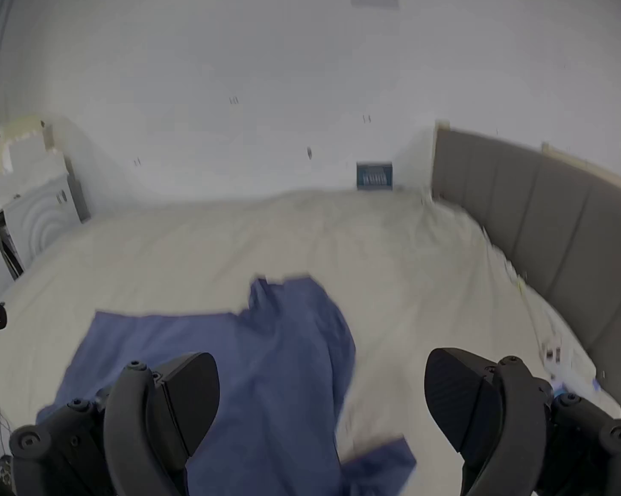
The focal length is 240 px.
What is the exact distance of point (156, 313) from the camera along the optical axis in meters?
0.471

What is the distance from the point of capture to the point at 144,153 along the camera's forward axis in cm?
107.3

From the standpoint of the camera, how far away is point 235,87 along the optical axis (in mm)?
924

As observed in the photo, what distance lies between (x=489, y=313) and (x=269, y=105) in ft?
3.682

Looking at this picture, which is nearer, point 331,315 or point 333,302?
point 331,315

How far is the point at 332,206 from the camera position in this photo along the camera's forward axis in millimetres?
917

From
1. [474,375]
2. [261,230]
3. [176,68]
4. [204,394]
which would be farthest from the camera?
[176,68]

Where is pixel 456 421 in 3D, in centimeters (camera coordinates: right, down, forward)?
(5.4, 6.7, 6.5)

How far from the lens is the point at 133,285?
21.74 inches

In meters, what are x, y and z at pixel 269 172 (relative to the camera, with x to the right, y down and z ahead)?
(-0.203, -0.366, 1.133)

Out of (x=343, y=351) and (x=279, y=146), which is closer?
(x=343, y=351)

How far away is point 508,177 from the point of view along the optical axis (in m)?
0.479

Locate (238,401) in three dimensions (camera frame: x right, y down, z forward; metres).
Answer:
(-0.112, 0.231, 0.309)

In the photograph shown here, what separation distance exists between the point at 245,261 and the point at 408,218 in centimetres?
53.0

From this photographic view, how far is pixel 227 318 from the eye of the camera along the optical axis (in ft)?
1.494

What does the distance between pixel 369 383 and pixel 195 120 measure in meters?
1.253

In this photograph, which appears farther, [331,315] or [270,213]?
[270,213]

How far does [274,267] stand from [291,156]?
68.7 cm

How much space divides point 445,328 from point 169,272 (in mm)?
680

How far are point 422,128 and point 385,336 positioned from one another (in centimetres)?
103.1

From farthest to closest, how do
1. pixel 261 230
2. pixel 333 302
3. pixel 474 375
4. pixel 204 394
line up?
pixel 261 230 > pixel 333 302 > pixel 204 394 > pixel 474 375

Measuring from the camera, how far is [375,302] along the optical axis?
0.469 metres

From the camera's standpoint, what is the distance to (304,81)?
912 millimetres
